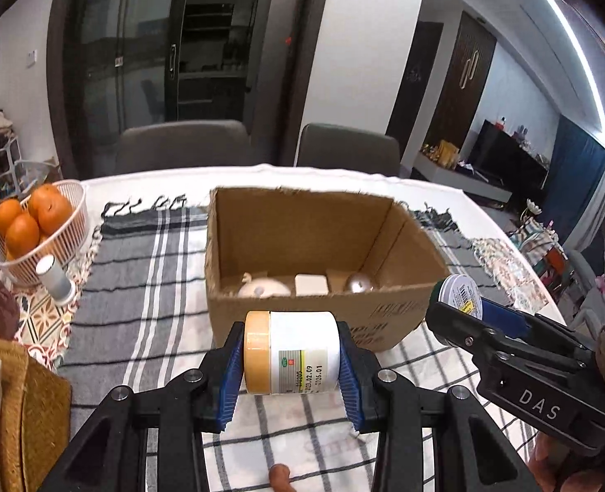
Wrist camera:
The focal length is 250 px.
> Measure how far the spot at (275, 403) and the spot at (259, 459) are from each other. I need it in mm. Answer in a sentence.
The distance from the spot at (275, 403) to the spot at (259, 459) is 70 mm.
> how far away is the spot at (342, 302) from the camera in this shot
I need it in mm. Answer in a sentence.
Judging by eye, the spot at (342, 302) is 187 mm from the camera.
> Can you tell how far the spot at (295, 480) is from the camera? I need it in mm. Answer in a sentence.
In this image, the depth of the spot at (295, 480) is roughly 176 mm.
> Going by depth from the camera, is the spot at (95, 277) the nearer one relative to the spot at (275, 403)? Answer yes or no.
no
